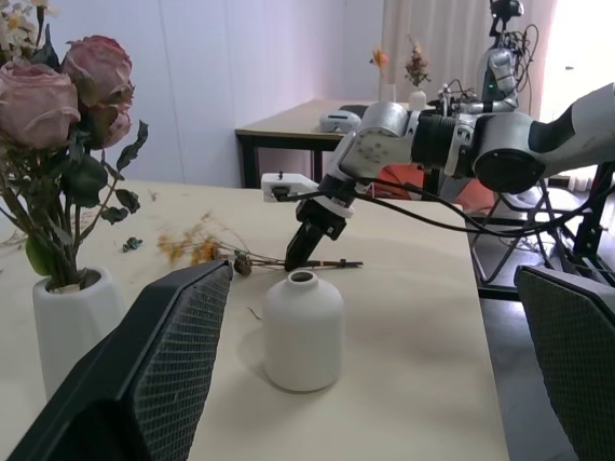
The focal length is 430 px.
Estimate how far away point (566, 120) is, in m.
0.384
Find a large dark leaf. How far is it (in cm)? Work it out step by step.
Pixel: (127, 199)
Edge pixels: (118, 189), (138, 209)
Apparent size = √((138 − 118)² + (209 − 189)²) = 28 px
Physical size ≈ 1.8 cm
Distance = focal length × physical size / apparent size = 430 × 1.8 / 28 = 27.6 cm
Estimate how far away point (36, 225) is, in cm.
25.2
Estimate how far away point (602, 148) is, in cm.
36.7
